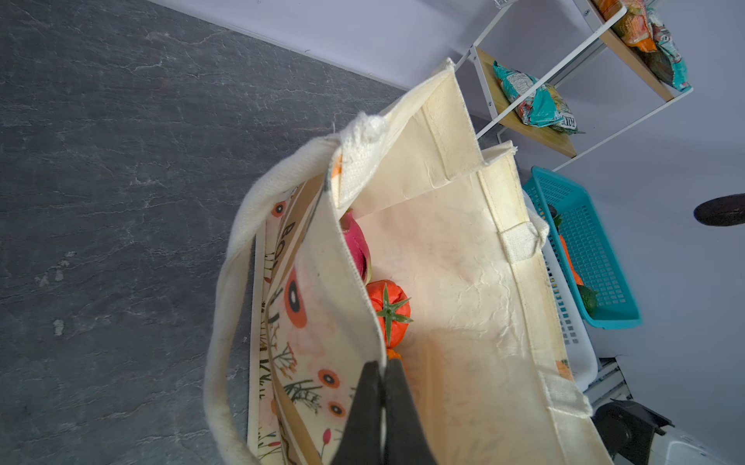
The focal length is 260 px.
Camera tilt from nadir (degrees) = 36
